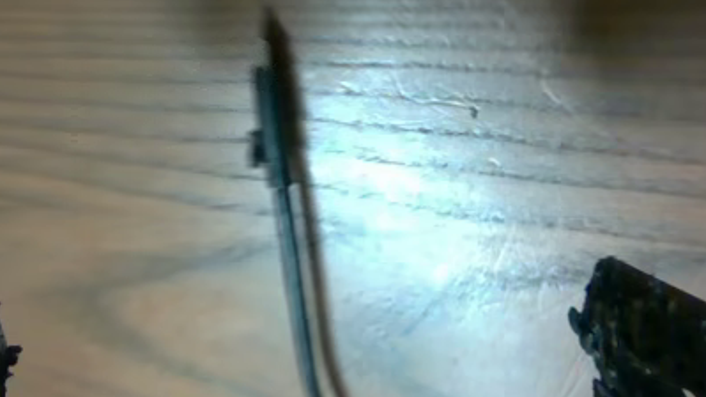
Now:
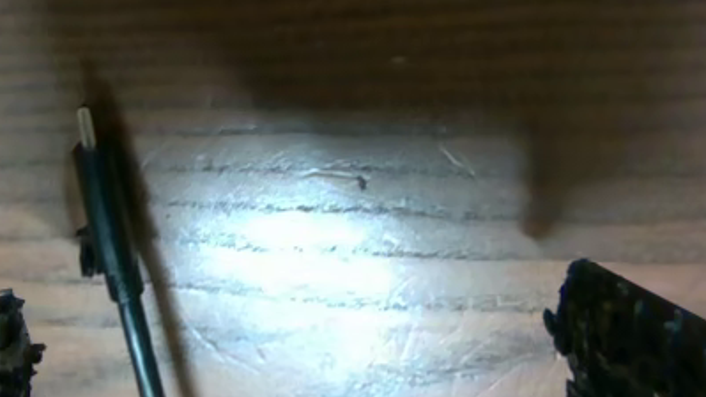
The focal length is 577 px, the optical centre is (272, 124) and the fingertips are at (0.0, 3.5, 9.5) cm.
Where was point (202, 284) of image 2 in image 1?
[337, 186]
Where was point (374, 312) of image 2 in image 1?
[475, 222]
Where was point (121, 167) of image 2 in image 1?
[284, 87]
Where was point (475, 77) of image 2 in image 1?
[576, 28]
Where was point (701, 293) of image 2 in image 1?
out of view
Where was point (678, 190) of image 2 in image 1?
out of view
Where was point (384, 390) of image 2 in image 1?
[479, 290]
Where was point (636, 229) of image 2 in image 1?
out of view
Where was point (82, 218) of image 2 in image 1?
[254, 123]
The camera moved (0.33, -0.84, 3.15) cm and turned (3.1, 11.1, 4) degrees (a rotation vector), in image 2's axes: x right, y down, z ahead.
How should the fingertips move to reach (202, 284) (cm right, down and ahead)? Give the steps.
In image 1: (337, 186)
Lens distortion: small
With the camera's turn undone = (337, 186) rotated by (-3.1, -11.1, -4) degrees = (230, 217)
Shift in y = 217 - 284 = -67 px
Pixels from centre = 217 - 124 = 93 px
Depth = (focal length * move down - pixels from centre * move ahead) / shift = (577 * (-0.84) - 93 * 3.15) / (-67) = (-484.68 - 292.95) / (-67) = -777.63 / (-67) = 11.6 cm
Right of the camera = (x - centre x) * depth / focal length = (202 - 272) * 11.6 / 577 = -1.4 cm
Down from the camera = (y - centre y) * depth / focal length = (284 - 124) * 11.6 / 577 = 3.2 cm
From the fingertips = (right, down, depth) - fingertips = (-1.4, 3.2, 11.6) - (0.0, 3.5, 9.5) = (-1.4, -0.3, 2.1) cm
Between the fingers? no
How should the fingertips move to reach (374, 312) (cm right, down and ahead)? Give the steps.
In image 1: (475, 222)
Lens distortion: small
With the camera's turn undone = (475, 222) rotated by (-3.1, -11.1, -4) degrees = (364, 239)
Shift in y = 239 - 312 = -73 px
Pixels from centre = 239 - 124 = 115 px
Depth = (focal length * move down - pixels from centre * move ahead) / shift = (577 * (-0.84) - 115 * 3.15) / (-73) = (-484.68 - 362.25) / (-73) = -846.93 / (-73) = 11.6 cm
Right of the camera = (x - centre x) * depth / focal length = (374 - 272) * 11.6 / 577 = 2.1 cm
Down from the camera = (y - centre y) * depth / focal length = (312 - 124) * 11.6 / 577 = 3.8 cm
From the fingertips = (right, down, depth) - fingertips = (2.1, 3.8, 11.6) - (0.0, 3.5, 9.5) = (2.1, 0.3, 2.1) cm
Between the fingers? no
